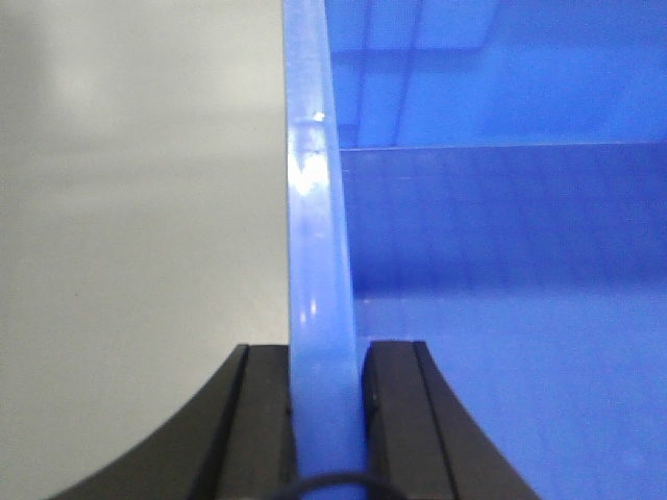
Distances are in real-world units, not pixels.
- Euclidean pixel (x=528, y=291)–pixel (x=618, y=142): 0.130 m
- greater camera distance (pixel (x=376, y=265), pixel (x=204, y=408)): pixel (x=376, y=265)
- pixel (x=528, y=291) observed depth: 0.306 m
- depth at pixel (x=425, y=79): 0.293 m
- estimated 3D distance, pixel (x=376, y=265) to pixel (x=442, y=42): 0.136 m
